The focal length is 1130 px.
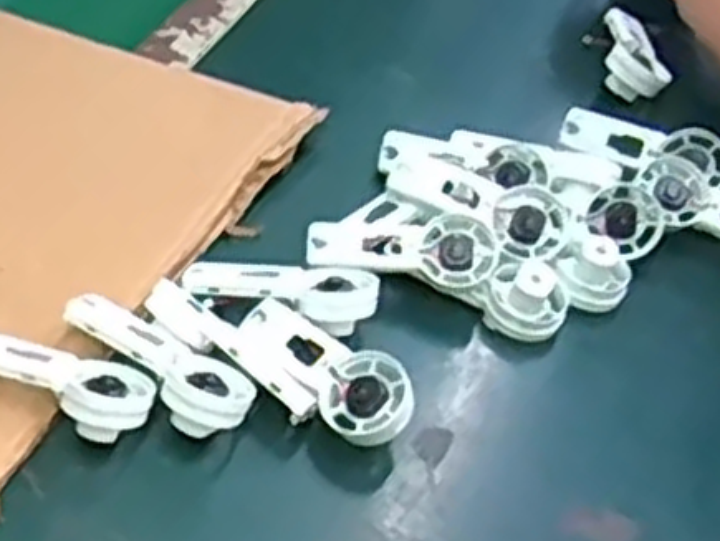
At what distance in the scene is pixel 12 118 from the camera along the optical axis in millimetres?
616

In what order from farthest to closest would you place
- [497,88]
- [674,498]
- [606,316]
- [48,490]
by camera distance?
[497,88], [606,316], [674,498], [48,490]

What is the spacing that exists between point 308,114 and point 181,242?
0.421ft

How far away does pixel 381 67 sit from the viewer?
70.8cm

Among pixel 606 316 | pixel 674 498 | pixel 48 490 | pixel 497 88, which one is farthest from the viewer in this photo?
pixel 497 88

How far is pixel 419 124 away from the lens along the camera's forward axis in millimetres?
652

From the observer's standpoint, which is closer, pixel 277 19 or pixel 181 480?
pixel 181 480

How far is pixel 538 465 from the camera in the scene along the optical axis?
515 mm

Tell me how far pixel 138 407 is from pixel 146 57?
0.28m

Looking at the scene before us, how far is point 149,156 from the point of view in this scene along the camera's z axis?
607 mm

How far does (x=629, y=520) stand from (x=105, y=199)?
0.30 metres

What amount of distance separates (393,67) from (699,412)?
282 millimetres

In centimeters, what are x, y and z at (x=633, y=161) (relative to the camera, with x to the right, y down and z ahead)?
(15.2, -6.2, 65.5)

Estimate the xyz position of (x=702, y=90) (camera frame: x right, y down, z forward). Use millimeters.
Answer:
(214, -114, 737)

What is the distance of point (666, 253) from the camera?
0.62 metres

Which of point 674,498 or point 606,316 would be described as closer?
point 674,498

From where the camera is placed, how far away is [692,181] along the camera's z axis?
0.63m

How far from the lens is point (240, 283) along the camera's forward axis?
0.54 m

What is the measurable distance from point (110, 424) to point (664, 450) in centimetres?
25.4

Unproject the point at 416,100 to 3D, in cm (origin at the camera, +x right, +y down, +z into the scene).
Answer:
(3.3, -10.2, 68.0)

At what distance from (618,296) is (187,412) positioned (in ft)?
0.77

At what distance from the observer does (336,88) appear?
67.8 centimetres

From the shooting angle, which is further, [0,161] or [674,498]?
[0,161]
